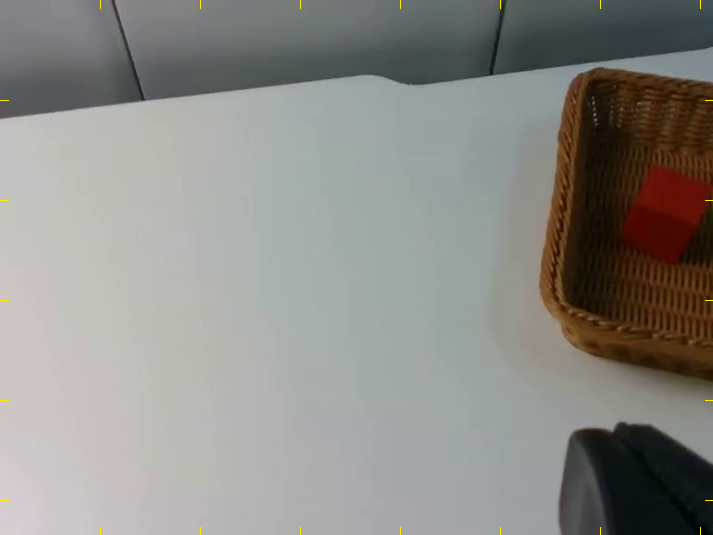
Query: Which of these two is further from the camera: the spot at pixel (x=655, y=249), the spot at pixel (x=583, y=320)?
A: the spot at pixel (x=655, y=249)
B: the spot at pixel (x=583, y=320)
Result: A
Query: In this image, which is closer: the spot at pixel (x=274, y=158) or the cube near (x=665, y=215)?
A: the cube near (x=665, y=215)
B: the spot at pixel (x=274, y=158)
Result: A
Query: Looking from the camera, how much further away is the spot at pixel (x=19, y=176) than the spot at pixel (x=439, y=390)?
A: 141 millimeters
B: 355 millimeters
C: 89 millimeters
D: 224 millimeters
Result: A
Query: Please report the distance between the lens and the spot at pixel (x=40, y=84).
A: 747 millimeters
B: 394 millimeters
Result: A
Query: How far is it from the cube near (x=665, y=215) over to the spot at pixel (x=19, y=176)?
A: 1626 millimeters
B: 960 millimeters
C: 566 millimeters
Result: C
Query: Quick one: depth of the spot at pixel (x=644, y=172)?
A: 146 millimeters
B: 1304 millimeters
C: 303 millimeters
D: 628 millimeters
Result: D
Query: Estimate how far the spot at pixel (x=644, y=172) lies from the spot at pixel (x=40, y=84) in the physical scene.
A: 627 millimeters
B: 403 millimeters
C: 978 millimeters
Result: A
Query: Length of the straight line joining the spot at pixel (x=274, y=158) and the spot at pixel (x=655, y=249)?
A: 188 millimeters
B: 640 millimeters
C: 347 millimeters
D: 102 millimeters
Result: C
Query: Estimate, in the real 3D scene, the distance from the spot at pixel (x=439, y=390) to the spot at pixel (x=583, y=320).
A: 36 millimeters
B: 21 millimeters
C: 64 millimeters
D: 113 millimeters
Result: D
